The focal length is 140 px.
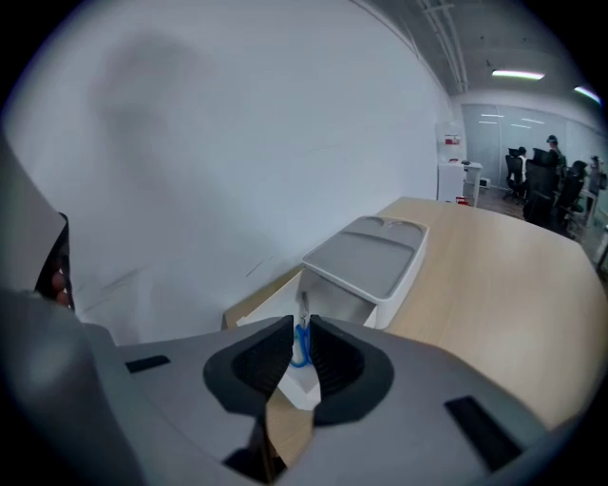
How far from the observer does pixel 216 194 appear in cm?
26.8

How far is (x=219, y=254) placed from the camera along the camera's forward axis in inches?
12.14

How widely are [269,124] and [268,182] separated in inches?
5.62

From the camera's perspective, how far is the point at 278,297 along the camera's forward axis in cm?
27.5

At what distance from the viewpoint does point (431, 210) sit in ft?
1.655

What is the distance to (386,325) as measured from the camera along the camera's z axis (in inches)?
8.19

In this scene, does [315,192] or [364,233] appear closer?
[364,233]

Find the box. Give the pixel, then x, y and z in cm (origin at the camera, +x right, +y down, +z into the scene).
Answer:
(408, 273), at (17.1, 4.6, 20.4)

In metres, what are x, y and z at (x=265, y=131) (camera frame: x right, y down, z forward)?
(-0.090, -0.267, 0.277)

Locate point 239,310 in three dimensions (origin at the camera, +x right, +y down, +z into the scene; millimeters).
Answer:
(-170, 173, 344)

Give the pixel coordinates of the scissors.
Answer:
(304, 345)

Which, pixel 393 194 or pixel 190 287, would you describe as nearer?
pixel 190 287

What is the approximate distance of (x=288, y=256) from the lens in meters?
0.416

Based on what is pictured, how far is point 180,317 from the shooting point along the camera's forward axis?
28.1 centimetres

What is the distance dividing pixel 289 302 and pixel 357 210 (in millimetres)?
424

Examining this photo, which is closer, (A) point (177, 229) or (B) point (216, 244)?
(A) point (177, 229)

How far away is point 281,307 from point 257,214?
21.9 centimetres

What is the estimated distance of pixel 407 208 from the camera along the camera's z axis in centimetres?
58.1

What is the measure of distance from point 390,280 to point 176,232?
16.19 inches
